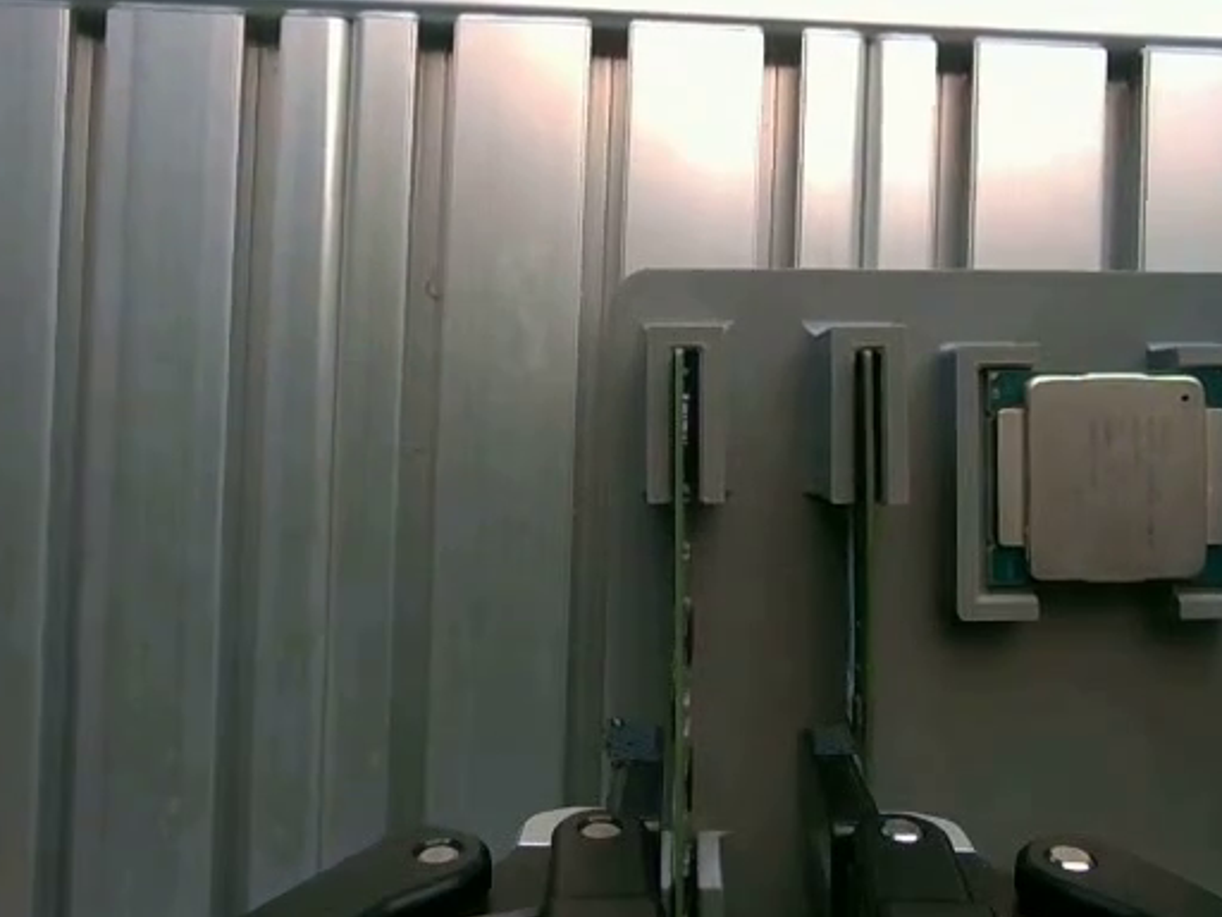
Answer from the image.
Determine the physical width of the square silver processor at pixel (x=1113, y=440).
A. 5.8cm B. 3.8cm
B
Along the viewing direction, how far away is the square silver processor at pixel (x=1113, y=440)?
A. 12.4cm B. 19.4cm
B
